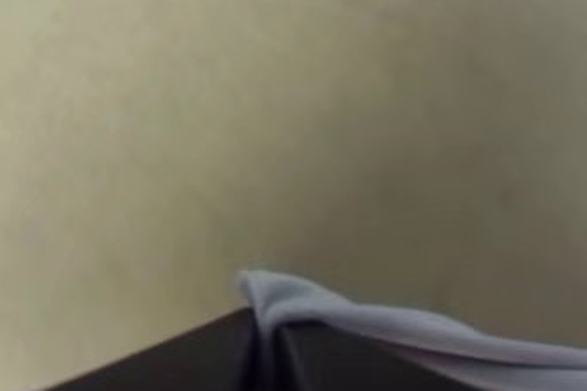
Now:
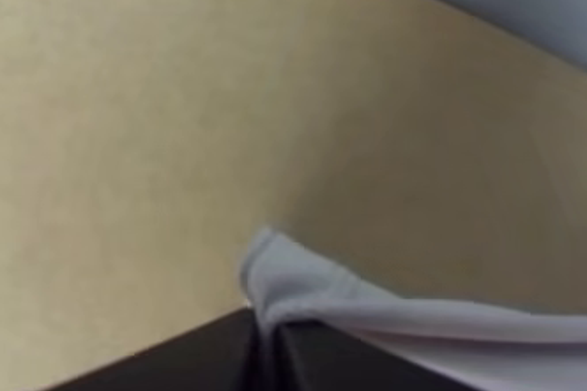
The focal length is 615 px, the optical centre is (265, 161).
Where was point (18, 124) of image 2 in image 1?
out of view
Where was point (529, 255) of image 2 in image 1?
out of view
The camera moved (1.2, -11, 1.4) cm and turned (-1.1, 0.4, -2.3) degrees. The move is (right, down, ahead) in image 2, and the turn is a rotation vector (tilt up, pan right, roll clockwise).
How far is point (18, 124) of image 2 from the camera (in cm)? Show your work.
Match in image 1: out of view, so can't triangulate
Depth ≈ 16.8 cm
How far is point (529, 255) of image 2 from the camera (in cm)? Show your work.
Match in image 1: out of view, so can't triangulate
Depth ≈ 20.5 cm
